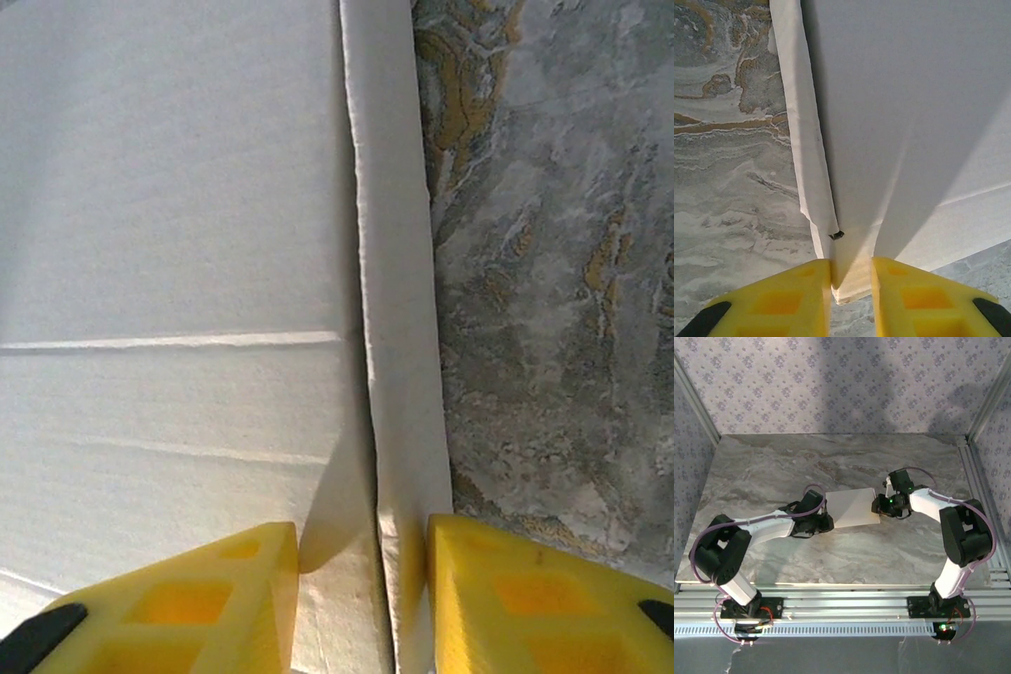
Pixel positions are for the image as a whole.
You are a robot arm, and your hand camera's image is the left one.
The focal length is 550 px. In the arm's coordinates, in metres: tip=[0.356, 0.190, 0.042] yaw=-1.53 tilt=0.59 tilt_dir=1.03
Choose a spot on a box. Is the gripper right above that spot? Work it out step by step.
Box: pixel (159, 211)
Where the gripper would land: (379, 528)
Offset right in the picture ~ -0.058 m
Offset up in the picture ~ 0.060 m
Picture right, in the arm's axes = (cos(yaw), sin(yaw)) = (cos(-1.53), sin(-1.53)) = (0.041, -0.999)
Picture up, in the arm's axes = (-sin(yaw), cos(yaw)) = (0.999, 0.041)
Move = offset right * picture right + offset up * picture up = -0.058 * (0.041, -0.999) + 0.060 * (0.999, 0.041) = (0.058, 0.060) m
Target = tip + move = (0.356, 0.190) + (0.058, 0.060) = (0.414, 0.250) m
Distance to move = sqrt(0.058**2 + 0.060**2) = 0.083 m
Lined up (within 0.02 m)? 0.083 >= 0.02, so no
